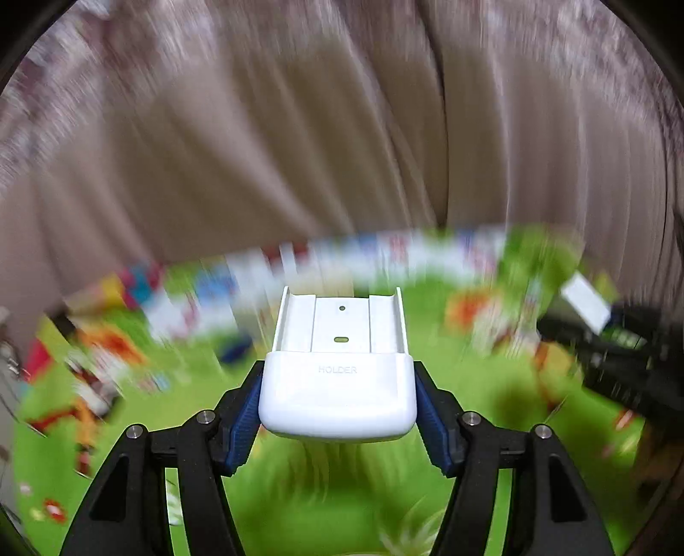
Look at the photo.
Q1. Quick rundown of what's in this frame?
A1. A black gripper has a white plastic holder between its fingers, with a blurry bright green patterned surface and beige-brown curtains behind it.

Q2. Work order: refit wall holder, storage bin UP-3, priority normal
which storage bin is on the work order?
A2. UP-3

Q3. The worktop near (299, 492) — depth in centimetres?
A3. 16.8

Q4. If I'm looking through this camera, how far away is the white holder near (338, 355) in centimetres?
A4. 10.2

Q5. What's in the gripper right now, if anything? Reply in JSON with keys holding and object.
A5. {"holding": true, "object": "white plastic holder"}

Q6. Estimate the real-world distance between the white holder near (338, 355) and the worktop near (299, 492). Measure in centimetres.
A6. 15.4

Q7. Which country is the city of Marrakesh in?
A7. Marrakesh is in Morocco.

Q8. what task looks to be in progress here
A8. The gripper seems to be picking up or moving a white plastic holder.

